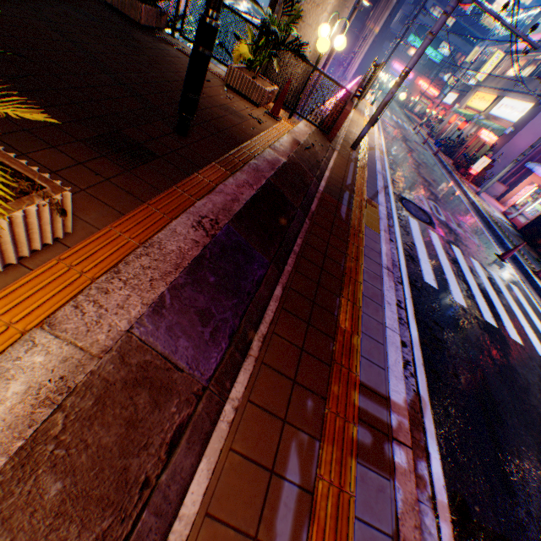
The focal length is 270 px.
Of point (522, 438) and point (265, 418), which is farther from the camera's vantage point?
point (522, 438)

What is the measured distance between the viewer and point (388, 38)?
180 feet

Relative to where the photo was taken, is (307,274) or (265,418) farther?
(307,274)

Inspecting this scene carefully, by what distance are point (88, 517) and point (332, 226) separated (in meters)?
4.39

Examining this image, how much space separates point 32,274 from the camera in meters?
1.77

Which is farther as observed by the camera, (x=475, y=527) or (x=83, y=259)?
(x=475, y=527)

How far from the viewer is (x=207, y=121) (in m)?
4.71

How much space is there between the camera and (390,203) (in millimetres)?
7949

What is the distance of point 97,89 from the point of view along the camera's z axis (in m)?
3.71

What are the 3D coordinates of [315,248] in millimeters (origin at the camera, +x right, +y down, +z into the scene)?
(661, -315, 3955)

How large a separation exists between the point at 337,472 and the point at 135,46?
7.74 metres

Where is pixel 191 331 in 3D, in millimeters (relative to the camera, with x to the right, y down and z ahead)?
(-604, 468, 2066)

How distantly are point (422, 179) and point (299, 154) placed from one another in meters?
9.81

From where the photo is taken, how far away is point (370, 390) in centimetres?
269

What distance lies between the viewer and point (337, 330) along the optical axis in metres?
3.03

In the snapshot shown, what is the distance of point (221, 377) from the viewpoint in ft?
6.73

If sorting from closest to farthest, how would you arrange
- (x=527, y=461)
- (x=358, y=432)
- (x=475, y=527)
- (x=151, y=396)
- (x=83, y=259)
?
(x=151, y=396) → (x=83, y=259) → (x=358, y=432) → (x=475, y=527) → (x=527, y=461)

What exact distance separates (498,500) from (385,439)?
1.65 metres

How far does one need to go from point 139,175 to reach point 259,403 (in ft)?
8.50

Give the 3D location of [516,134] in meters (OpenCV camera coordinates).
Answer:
(15.94, -8.78, 17.50)

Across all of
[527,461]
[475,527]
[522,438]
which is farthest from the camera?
[522,438]

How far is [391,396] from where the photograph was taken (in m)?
2.76

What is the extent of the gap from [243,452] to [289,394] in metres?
0.59
